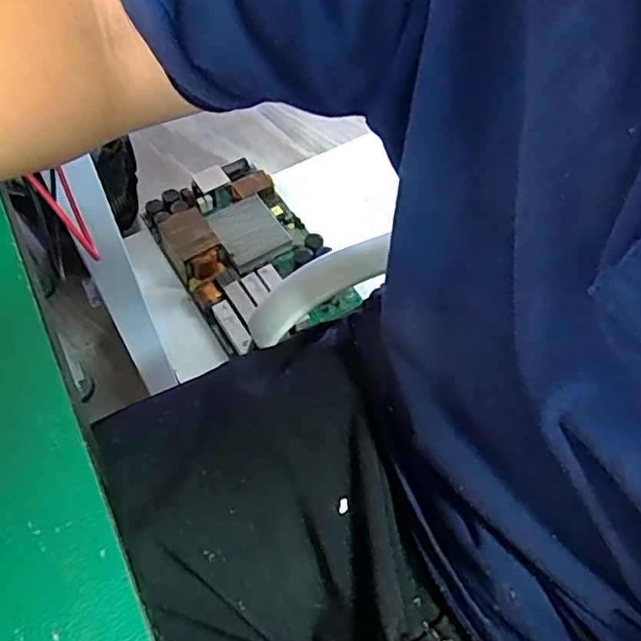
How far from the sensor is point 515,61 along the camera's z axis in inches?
8.52

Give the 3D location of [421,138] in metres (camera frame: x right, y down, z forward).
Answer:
(0.043, -0.079, 0.264)

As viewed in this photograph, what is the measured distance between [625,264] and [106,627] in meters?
0.206

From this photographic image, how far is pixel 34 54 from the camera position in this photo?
237mm

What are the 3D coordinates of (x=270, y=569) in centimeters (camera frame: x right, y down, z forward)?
(-3.3, 15.9, 39.1)

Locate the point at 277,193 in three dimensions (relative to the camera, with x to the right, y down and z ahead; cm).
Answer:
(-7.4, -21.5, 101.3)

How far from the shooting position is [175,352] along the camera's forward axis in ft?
2.843

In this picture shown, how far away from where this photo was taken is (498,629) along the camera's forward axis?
341 millimetres

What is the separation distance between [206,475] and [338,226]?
2.383 feet

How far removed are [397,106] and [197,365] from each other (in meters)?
0.649

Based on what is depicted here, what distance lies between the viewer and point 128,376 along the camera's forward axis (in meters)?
1.032

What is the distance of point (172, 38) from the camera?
0.247 metres

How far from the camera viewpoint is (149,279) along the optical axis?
0.930 metres

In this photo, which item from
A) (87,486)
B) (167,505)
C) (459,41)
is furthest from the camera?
(167,505)

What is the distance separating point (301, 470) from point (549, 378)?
178 mm

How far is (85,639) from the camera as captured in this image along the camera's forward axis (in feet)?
0.579

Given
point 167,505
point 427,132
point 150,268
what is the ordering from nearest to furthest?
1. point 427,132
2. point 167,505
3. point 150,268

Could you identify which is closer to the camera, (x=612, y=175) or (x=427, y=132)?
(x=612, y=175)

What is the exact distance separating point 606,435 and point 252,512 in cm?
21.8

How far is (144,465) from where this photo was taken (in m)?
0.405

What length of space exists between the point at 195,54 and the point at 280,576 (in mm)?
312

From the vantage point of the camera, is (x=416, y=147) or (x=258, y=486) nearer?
(x=416, y=147)
